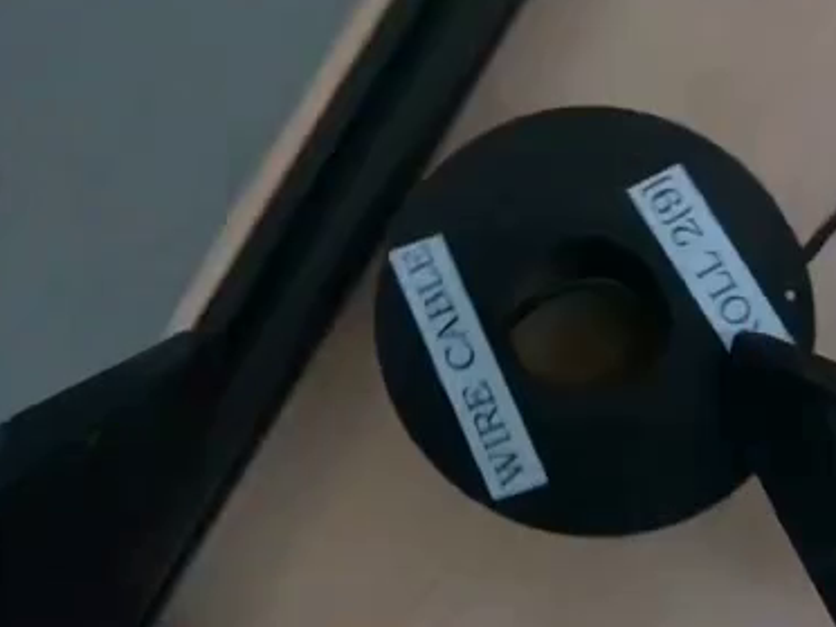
[INFO] measured fingertip distance to the spool @ 589,324 (mm): 25
